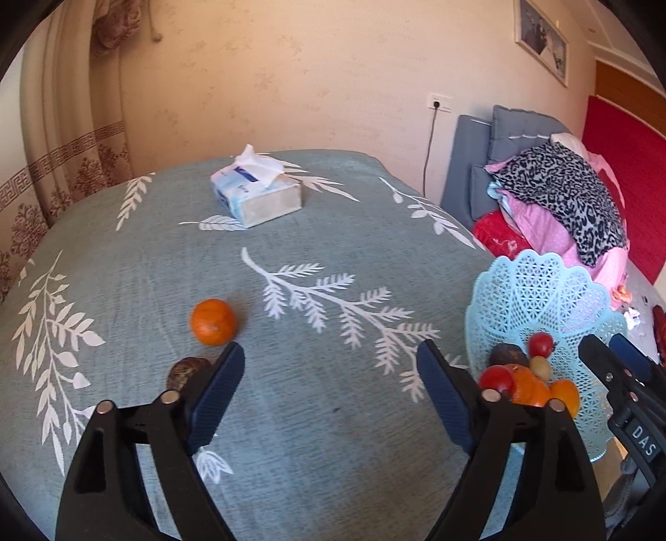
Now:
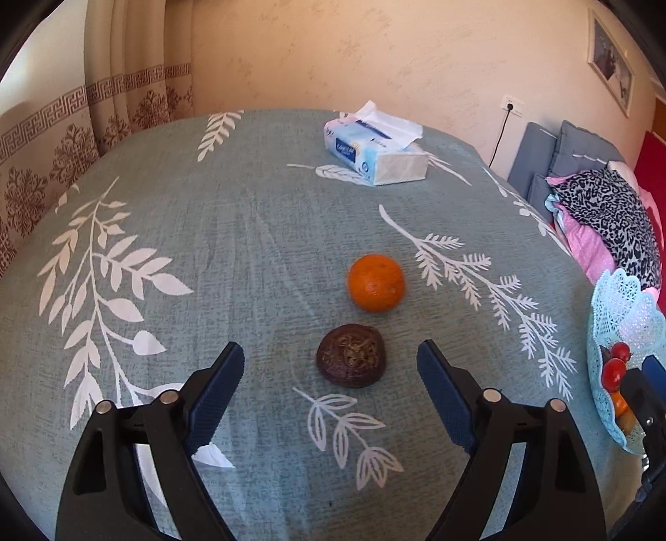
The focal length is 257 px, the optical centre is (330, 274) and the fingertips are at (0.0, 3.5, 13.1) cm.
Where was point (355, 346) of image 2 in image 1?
[183, 374]
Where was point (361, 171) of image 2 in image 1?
[237, 217]
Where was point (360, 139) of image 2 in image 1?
[231, 188]
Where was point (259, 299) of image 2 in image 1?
[142, 344]
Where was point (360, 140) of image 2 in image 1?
[230, 189]
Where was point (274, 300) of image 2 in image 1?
[150, 343]
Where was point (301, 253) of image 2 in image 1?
[172, 304]
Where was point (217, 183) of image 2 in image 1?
[125, 251]
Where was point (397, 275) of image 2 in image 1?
[222, 314]
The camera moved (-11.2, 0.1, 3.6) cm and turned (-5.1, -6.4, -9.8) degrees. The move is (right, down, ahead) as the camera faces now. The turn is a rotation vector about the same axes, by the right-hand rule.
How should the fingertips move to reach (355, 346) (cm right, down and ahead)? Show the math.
Same point in image 1: (183, 374)
Lens distortion: too large to triangulate
Estimated depth ~ 13.4 cm
Right of the camera ~ 1.4 cm
Down from the camera ~ 3.9 cm
Offset = (right, down, depth) - fingertips = (1.4, 3.9, 13.4) - (0.0, 3.5, 13.1) = (1.4, 0.4, 0.3) cm
Between the fingers? yes
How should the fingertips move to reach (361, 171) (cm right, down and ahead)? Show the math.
Same point in image 1: (237, 217)
Lens distortion: too large to triangulate
Estimated depth ~ 29.3 cm
Right of the camera ~ 3.8 cm
Down from the camera ~ -12.6 cm
Offset = (right, down, depth) - fingertips = (3.8, -12.6, 29.3) - (0.0, 3.5, 13.1) = (3.8, -16.1, 16.2) cm
Between the fingers? no
